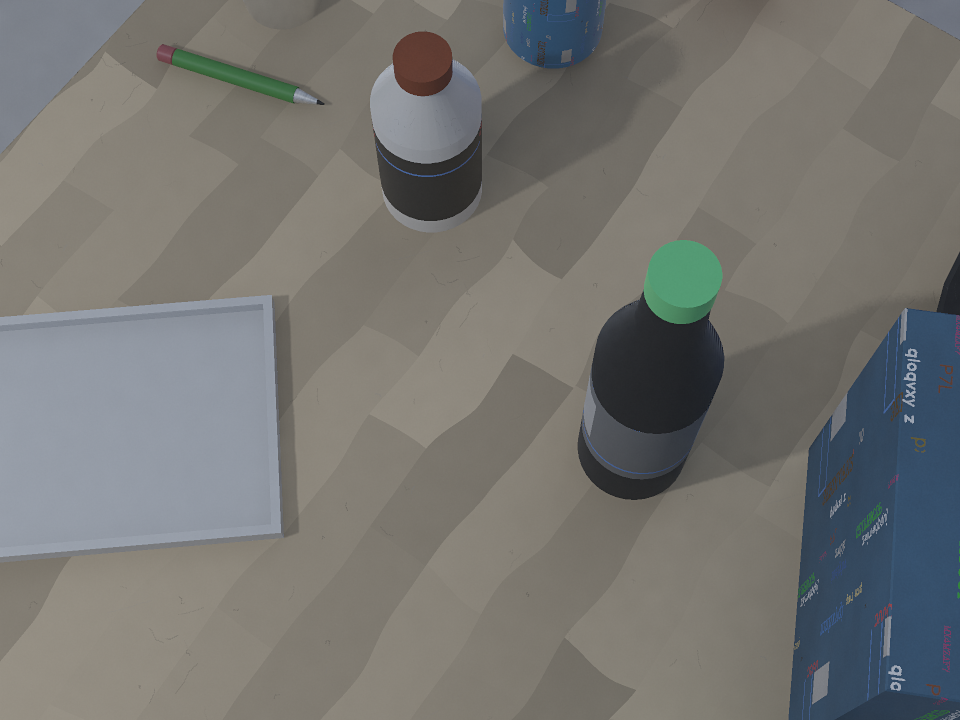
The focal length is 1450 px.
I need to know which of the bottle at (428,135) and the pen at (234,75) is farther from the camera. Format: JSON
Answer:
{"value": "pen"}
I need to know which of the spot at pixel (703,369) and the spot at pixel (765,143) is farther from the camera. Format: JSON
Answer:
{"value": "spot at pixel (765,143)"}
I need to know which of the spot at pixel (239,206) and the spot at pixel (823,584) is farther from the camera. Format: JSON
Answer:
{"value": "spot at pixel (239,206)"}
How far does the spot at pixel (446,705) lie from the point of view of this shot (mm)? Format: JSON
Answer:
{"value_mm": 751}
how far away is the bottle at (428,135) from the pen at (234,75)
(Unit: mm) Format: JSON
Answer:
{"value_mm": 182}
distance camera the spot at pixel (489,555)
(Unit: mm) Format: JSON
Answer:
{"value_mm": 779}
